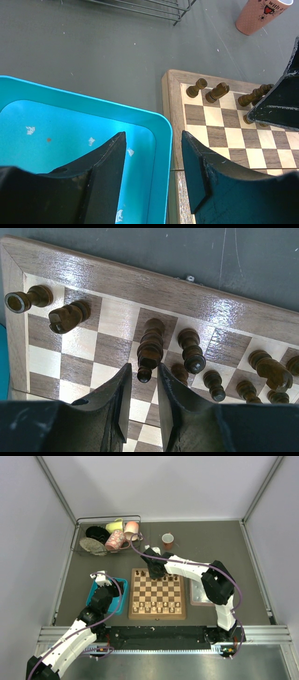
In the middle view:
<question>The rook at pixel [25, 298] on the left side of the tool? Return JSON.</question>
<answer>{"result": true}</answer>
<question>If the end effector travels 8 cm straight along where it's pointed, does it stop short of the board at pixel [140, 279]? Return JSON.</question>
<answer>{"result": false}</answer>
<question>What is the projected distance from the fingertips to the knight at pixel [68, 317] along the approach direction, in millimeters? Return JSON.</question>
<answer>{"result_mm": 10}</answer>
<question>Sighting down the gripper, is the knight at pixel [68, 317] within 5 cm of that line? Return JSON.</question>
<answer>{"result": false}</answer>
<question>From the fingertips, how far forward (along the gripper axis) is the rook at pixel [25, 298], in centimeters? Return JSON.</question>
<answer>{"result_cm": 1.8}</answer>
